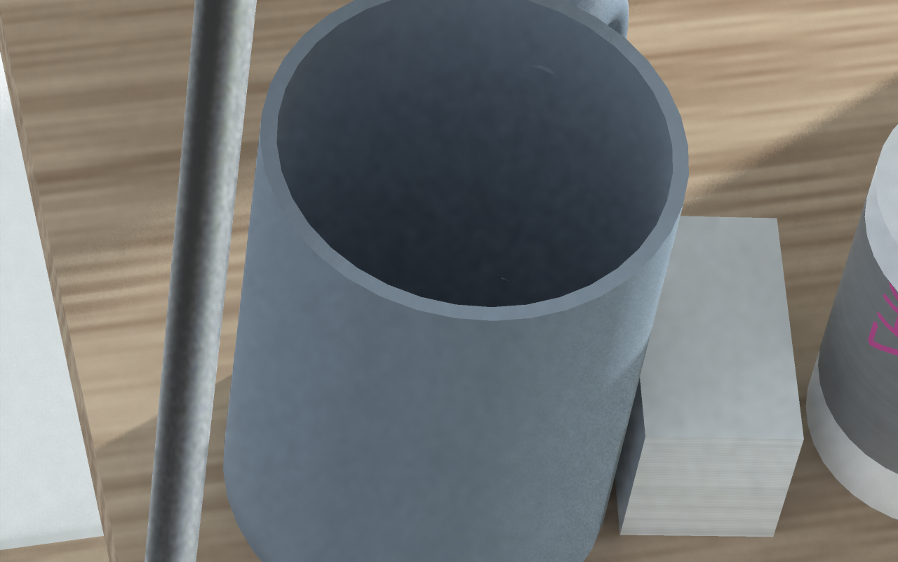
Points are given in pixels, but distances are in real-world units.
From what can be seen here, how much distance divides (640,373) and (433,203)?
6.3 centimetres

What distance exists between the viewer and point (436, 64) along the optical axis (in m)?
0.81

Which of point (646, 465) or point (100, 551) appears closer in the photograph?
point (646, 465)

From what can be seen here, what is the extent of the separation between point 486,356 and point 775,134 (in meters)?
0.18

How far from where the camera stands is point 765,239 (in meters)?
0.85

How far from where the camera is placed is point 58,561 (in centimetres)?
113.7

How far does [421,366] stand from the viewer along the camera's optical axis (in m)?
0.76

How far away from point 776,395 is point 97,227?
5.99 inches

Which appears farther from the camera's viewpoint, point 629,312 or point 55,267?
point 55,267

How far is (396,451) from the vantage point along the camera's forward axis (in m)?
0.78

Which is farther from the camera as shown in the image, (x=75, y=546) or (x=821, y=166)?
(x=75, y=546)

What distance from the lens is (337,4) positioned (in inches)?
36.42

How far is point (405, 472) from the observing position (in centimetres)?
78.6

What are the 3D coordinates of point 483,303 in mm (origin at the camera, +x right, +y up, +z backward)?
(7, -5, -867)

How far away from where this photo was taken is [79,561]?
44.80 inches

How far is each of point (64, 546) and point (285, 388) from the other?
36.3 cm

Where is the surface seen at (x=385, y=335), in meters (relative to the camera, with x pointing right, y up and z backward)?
(-0.011, -0.010, -0.754)
